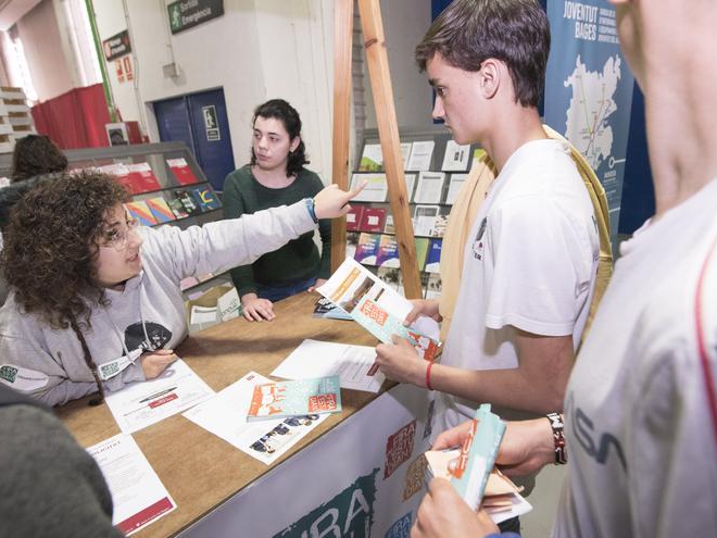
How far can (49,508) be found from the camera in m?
0.45

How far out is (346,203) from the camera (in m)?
1.81

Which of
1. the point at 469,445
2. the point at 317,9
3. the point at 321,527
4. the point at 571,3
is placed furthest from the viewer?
the point at 317,9

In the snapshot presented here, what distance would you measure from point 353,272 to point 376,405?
0.44 meters

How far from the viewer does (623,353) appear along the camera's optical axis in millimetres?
369

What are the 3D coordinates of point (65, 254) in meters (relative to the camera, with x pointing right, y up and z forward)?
(-0.92, 0.04, 1.33)

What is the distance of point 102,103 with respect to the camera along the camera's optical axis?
676cm

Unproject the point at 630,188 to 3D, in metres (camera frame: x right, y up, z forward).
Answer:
(2.82, 0.83, 4.28)

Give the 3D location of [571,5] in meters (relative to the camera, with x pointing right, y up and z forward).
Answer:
(1.48, 1.82, 2.86)

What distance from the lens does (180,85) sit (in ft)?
17.1

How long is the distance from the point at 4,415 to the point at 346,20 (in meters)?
1.69

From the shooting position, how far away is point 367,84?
444 cm

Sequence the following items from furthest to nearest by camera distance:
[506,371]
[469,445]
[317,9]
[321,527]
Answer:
[317,9] > [321,527] > [506,371] > [469,445]

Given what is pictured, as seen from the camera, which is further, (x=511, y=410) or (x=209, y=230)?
(x=209, y=230)

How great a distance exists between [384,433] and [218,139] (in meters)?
4.56

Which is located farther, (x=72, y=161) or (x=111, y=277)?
(x=72, y=161)

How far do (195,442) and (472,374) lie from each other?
78cm

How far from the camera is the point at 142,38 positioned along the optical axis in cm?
546

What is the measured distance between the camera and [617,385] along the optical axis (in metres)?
0.36

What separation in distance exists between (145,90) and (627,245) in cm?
674

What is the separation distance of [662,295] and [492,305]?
0.68 m

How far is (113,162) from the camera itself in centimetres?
312

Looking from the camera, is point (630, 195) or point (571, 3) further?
point (630, 195)
